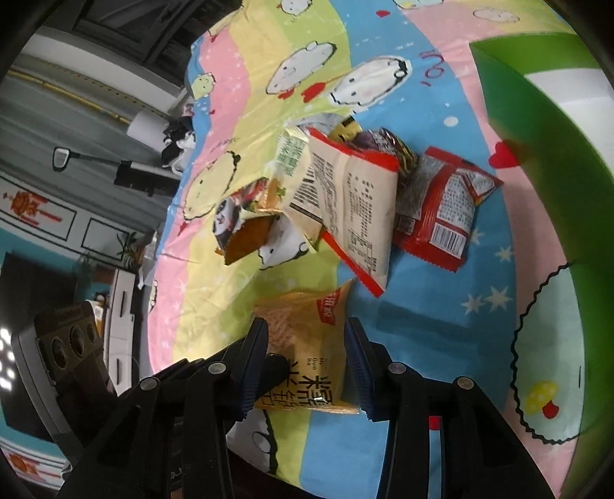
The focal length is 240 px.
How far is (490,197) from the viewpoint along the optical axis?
10.7 cm

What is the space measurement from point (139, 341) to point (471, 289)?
2.190 metres

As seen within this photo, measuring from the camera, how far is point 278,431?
144 millimetres

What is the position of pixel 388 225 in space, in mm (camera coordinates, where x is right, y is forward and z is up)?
(39, 103, 17)

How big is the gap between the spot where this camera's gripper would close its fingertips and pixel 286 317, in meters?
0.017

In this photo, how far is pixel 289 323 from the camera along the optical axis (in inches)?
5.42

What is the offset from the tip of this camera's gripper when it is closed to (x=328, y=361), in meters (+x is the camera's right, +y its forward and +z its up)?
(0.012, -0.009, -0.017)

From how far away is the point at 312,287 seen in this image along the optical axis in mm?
174

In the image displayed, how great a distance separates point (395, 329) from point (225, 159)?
0.362 metres

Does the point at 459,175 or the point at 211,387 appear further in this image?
the point at 459,175

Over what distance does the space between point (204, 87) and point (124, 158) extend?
113.6 centimetres

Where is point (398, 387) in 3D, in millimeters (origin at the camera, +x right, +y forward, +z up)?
(32, 68, -42)

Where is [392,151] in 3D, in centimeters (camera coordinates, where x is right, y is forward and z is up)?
(5.0, 11.9, 6.4)

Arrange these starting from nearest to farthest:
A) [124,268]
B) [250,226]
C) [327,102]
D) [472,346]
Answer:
[472,346]
[250,226]
[327,102]
[124,268]

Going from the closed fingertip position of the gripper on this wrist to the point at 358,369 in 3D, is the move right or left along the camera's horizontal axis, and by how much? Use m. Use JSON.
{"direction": "right", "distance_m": 0.020}

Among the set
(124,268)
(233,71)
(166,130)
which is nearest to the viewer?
(233,71)

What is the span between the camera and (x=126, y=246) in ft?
5.959

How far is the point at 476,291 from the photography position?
10.1 centimetres

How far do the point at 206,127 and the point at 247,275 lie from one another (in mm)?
452

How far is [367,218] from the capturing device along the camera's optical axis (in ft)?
0.353

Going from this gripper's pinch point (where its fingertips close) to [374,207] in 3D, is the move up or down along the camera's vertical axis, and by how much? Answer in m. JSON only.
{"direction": "up", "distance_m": 0.061}

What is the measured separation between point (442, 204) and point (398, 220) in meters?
0.031

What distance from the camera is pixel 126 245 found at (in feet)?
5.954

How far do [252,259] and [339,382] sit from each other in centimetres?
15.2

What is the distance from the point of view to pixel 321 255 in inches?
7.05

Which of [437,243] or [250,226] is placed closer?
[437,243]

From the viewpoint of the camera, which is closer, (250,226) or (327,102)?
(250,226)
